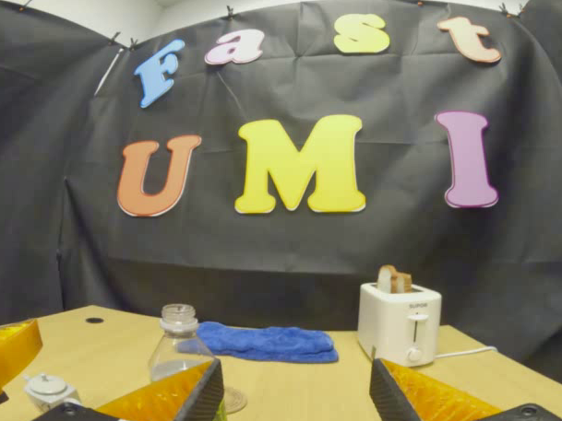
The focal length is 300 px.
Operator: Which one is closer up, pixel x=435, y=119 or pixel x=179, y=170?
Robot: Pixel x=435, y=119, by the look of it.
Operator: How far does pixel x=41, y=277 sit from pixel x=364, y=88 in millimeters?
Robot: They're about 1267 mm apart.
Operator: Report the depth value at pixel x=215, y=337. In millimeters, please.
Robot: About 559 mm.
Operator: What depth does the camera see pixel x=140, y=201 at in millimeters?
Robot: 898 mm, roughly.
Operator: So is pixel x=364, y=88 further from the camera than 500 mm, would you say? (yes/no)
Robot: Yes.
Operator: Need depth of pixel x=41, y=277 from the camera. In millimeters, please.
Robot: 809 mm.
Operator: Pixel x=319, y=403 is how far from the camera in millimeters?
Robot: The camera is 331 mm from pixel x=319, y=403.
